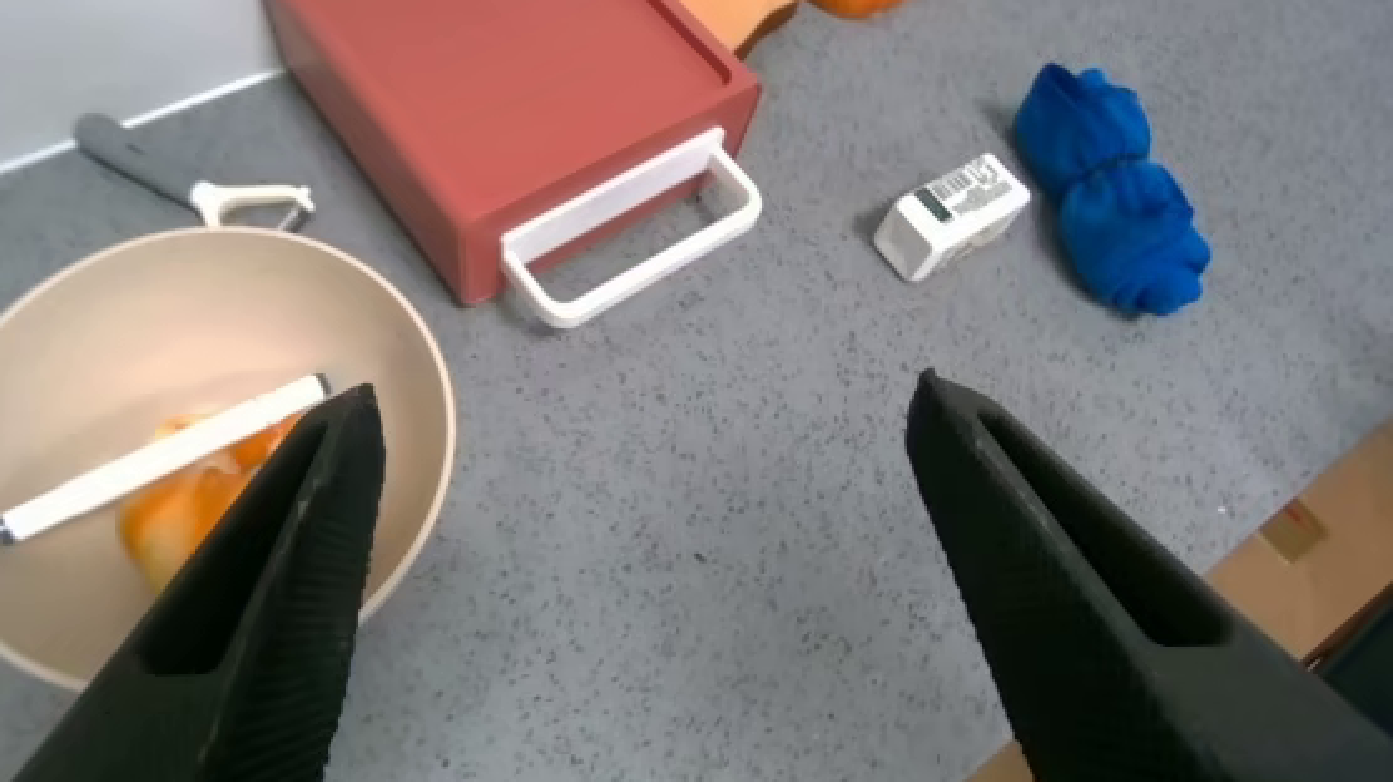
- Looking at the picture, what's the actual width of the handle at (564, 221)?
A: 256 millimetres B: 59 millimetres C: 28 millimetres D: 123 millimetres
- B
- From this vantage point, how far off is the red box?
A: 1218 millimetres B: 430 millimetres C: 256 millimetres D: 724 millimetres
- B
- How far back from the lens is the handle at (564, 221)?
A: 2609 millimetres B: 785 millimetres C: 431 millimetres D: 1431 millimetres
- C
